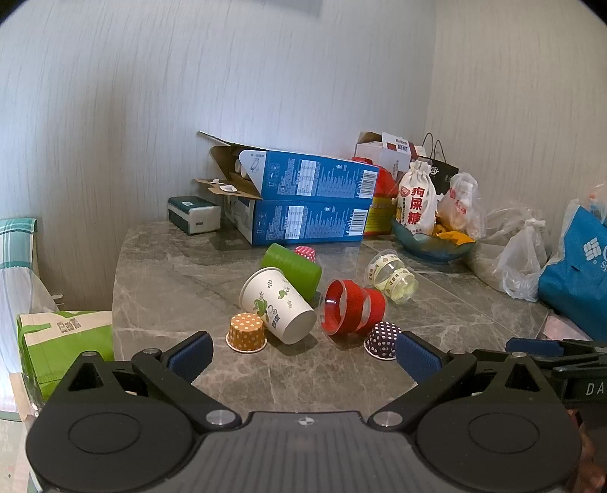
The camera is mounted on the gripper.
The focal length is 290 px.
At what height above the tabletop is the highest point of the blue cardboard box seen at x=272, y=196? 0.194 m
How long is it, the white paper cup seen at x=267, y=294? 0.098 m
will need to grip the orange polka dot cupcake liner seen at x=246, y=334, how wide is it 0.042 m
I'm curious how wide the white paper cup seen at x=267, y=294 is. 0.053 m
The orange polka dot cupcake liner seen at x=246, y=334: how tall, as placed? 0.029 m
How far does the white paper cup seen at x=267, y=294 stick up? 0.066 m
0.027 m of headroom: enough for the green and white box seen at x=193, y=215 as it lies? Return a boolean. false
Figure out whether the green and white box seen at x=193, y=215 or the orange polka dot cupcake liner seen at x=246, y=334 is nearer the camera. the orange polka dot cupcake liner
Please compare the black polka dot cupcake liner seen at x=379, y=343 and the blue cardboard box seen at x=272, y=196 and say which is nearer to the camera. the black polka dot cupcake liner
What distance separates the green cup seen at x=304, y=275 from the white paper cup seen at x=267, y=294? 0.088 m
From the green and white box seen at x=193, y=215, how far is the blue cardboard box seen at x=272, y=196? 0.190 m
